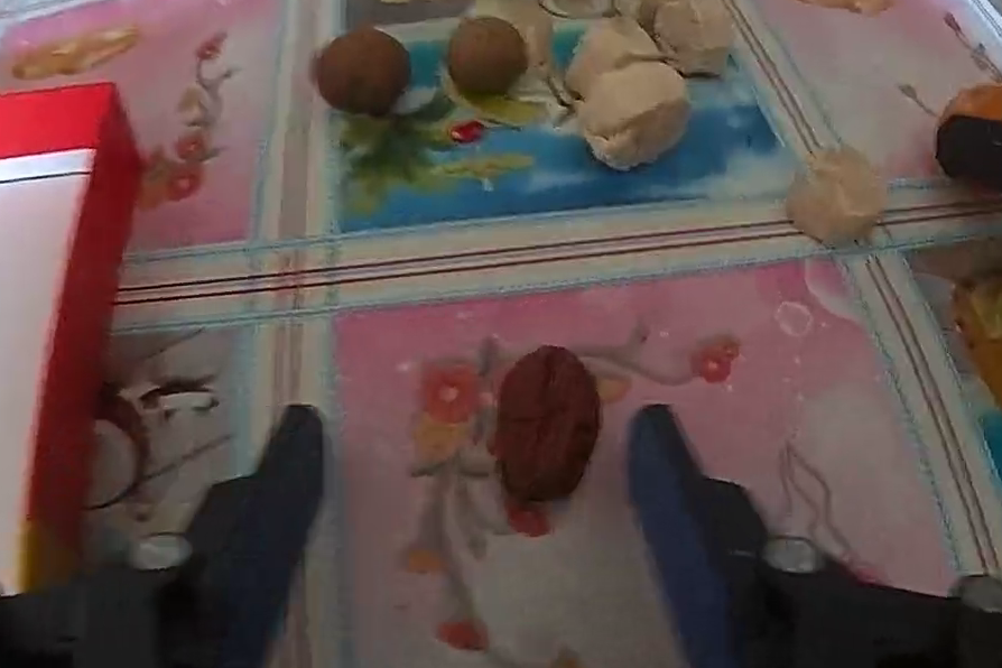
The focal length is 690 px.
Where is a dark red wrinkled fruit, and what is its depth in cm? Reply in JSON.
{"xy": [545, 425], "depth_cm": 12.1}
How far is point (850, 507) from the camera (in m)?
0.120
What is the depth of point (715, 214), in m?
0.166
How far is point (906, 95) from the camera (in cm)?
19.8
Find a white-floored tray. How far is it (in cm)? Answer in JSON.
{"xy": [77, 318], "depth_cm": 12.6}
